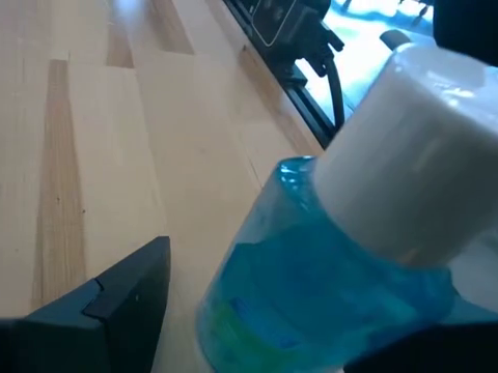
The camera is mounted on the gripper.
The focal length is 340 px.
- the white cap near (431, 155) left/right from fingers: Right by 2 centimetres
- the white cap near (431, 155) depth value: 5 centimetres
- Camera frame vertical offset sign from the gripper axis for the white cap near (431, 155): Up
